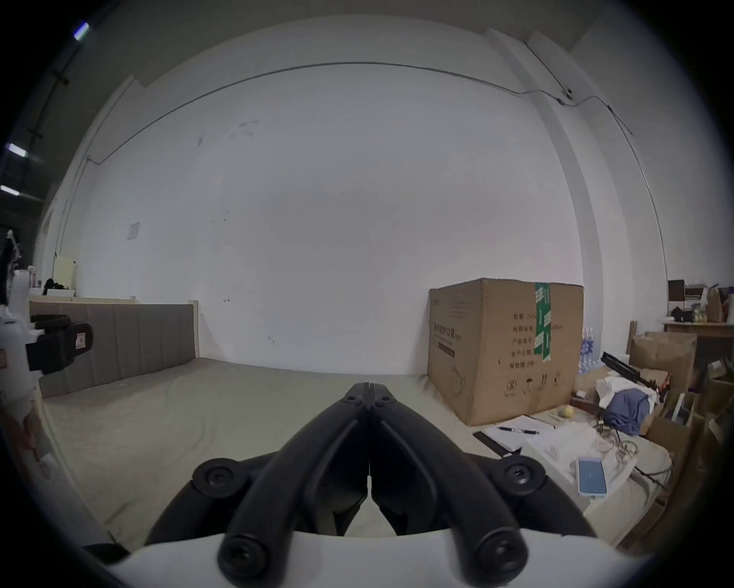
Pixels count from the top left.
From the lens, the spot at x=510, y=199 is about 49.2 in away.
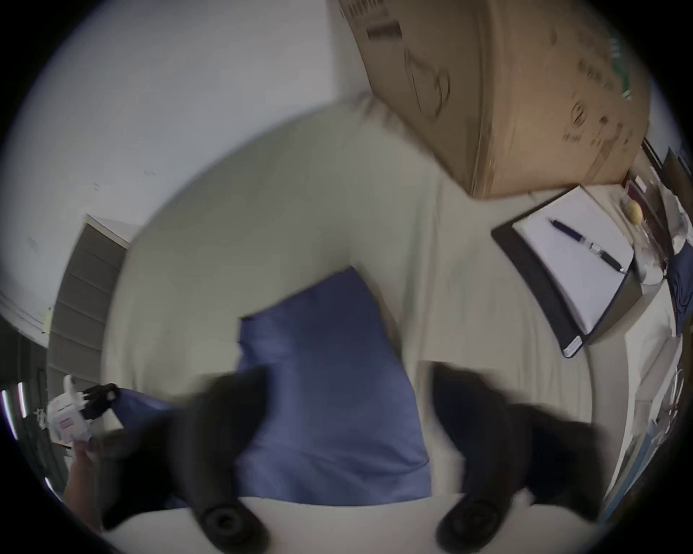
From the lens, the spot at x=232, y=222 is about 13.1 in away.
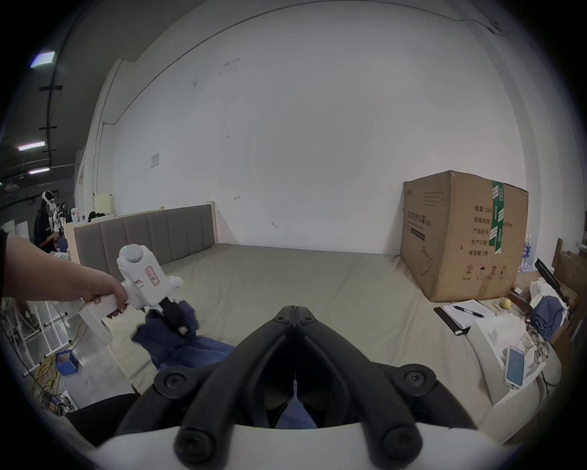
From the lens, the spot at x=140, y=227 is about 31.0 in away.
